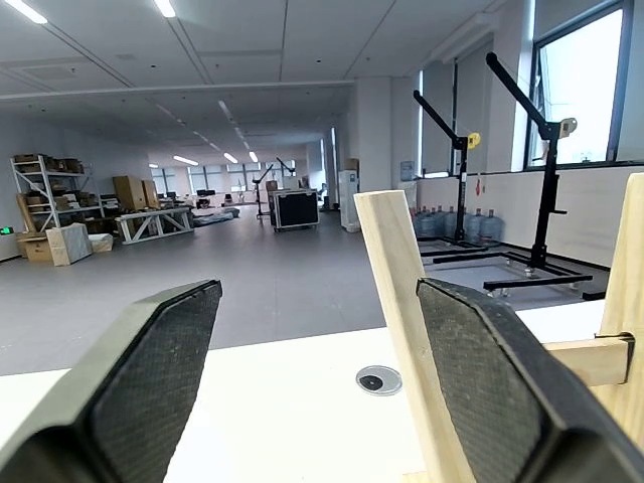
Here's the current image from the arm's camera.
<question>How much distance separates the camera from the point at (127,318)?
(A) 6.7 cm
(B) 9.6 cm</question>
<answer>A</answer>
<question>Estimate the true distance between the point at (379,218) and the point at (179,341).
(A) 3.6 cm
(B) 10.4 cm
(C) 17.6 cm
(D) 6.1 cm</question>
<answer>B</answer>
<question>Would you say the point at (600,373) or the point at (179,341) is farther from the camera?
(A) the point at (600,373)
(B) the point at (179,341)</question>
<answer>A</answer>
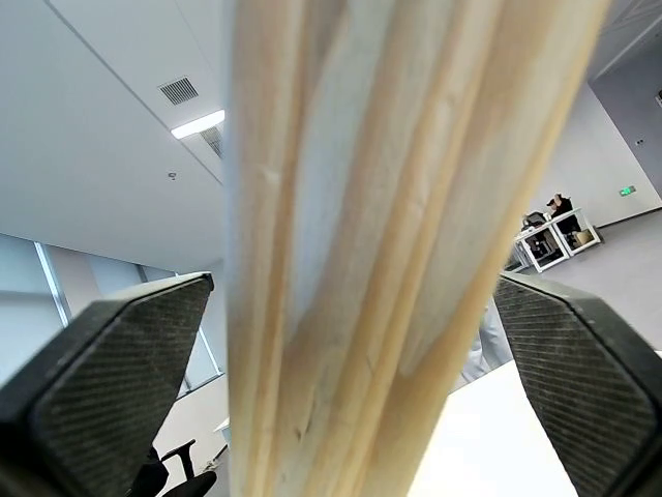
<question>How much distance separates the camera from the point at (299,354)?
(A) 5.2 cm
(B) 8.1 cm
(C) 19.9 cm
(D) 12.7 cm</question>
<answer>B</answer>
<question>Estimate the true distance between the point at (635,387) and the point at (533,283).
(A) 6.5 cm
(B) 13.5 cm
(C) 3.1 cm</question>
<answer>C</answer>
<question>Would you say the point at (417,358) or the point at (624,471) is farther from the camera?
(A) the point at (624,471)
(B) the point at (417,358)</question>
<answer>B</answer>
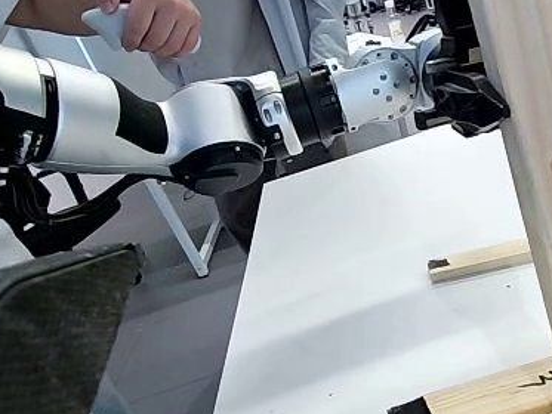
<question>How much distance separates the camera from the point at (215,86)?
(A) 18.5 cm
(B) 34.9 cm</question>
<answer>B</answer>
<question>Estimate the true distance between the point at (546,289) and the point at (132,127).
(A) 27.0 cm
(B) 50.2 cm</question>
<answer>A</answer>
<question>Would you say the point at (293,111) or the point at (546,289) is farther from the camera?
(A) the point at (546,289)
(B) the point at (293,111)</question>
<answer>B</answer>
